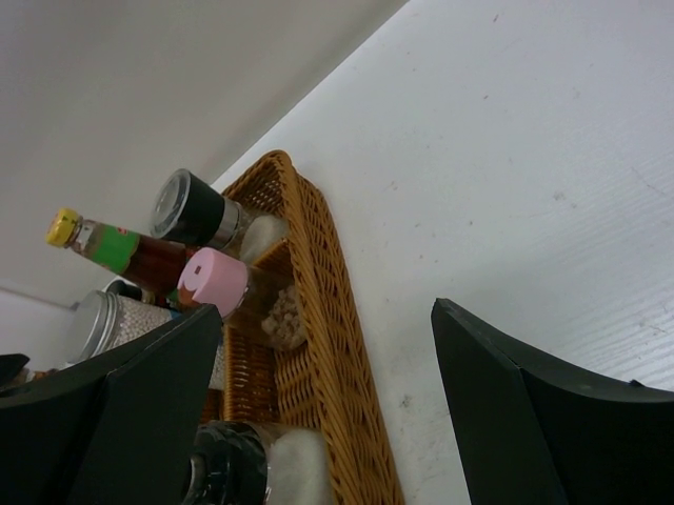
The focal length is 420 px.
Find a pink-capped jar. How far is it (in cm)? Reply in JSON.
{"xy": [254, 299], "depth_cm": 32.5}
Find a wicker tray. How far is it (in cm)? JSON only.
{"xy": [289, 395], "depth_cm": 35.0}
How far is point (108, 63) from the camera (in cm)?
51.4
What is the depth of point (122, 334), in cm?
31.0
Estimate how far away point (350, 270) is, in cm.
37.0
